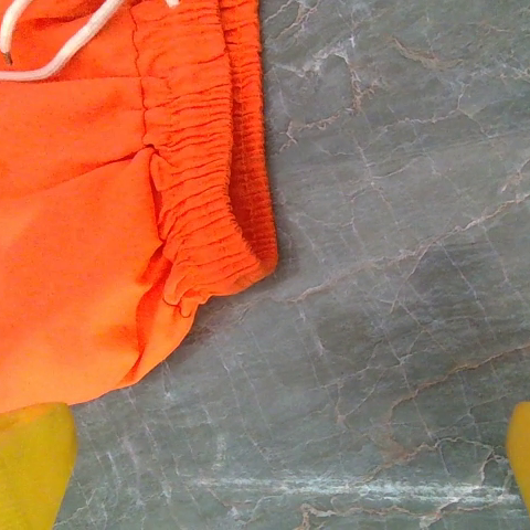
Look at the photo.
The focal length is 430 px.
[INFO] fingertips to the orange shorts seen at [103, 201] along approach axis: 112 mm
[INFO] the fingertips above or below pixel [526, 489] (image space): above
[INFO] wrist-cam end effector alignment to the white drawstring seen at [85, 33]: left 99 mm; up 81 mm
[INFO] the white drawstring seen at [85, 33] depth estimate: 205 mm
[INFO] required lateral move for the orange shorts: left
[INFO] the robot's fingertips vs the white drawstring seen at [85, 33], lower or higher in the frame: lower
